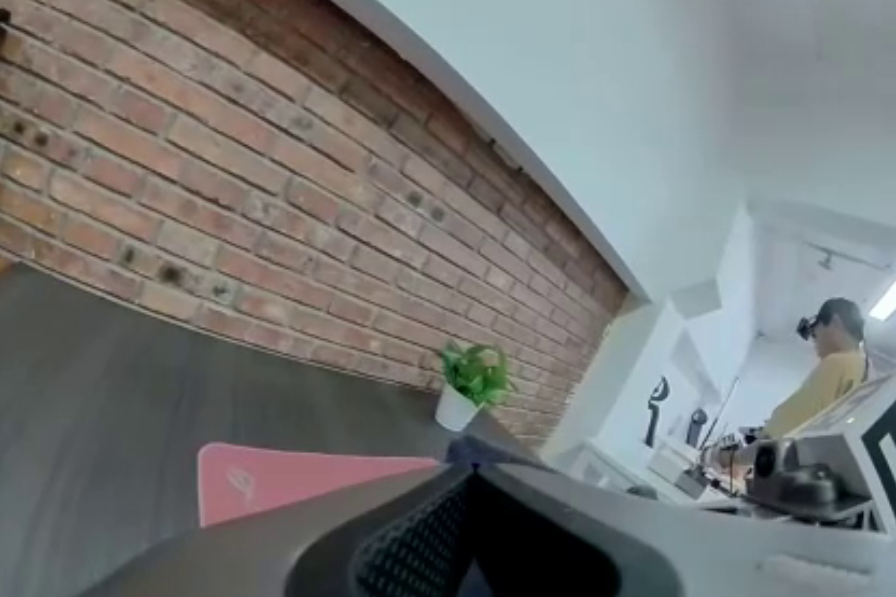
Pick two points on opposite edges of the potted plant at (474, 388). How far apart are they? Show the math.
True size: about 14.3 cm
Edges: (445, 385), (505, 392)
Size in the image = sqrt((505 - 445)^2 + (392 - 385)^2) = 60 px
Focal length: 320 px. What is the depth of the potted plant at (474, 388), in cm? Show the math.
Distance = focal length * true size / size in the image = 320 * 14.3 / 60 = 76.3 cm
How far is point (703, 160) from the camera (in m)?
1.214
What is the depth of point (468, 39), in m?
0.512
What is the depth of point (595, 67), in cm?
70.8
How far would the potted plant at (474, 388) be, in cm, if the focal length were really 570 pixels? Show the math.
Distance = focal length * true size / size in the image = 570 * 14.3 / 60 = 135.8 cm
